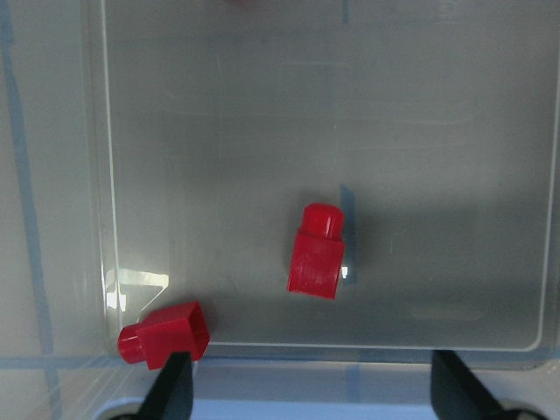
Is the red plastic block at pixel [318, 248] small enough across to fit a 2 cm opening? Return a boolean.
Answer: false
